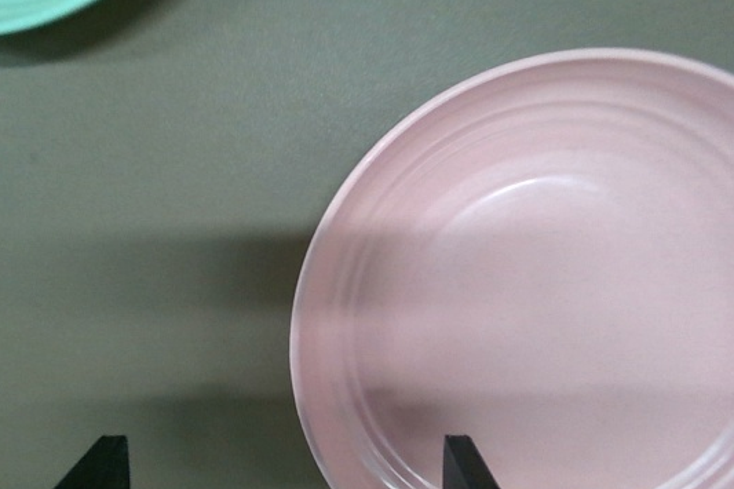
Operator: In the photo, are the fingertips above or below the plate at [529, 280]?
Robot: below
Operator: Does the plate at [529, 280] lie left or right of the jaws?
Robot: right
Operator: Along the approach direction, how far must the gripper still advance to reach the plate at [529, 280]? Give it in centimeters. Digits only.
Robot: 4
